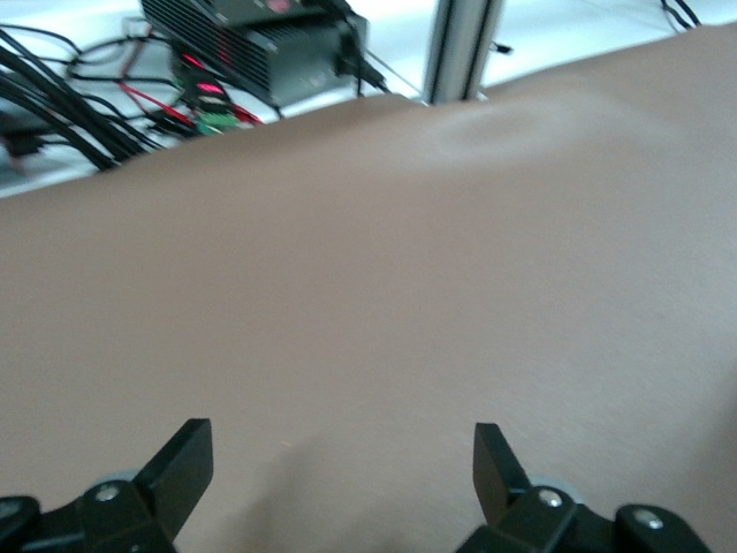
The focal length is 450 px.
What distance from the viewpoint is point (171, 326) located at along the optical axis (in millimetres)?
238

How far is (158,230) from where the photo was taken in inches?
11.13

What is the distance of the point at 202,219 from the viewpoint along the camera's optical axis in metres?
0.292

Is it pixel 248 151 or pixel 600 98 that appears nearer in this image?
pixel 248 151

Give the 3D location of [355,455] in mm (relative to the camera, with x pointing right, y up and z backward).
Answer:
(-8, -79, -201)

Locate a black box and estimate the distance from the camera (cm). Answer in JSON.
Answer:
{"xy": [266, 47], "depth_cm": 37.2}

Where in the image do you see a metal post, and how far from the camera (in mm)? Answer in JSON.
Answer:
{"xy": [461, 52], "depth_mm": 363}

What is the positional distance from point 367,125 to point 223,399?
25.7 centimetres

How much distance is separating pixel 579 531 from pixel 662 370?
0.184 meters

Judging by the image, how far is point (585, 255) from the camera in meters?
0.296

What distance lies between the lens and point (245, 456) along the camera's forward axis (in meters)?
0.197

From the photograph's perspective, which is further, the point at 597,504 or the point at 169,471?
the point at 597,504

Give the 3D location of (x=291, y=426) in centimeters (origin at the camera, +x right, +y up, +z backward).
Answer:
(-3.7, -6.8, -20.7)

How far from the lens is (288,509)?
18.4cm

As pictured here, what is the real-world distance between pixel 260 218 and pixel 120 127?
150 mm

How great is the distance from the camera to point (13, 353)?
220 millimetres

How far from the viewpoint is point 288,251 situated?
0.916 feet

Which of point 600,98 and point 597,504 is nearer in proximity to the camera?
point 597,504

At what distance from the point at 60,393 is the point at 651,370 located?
30.2cm
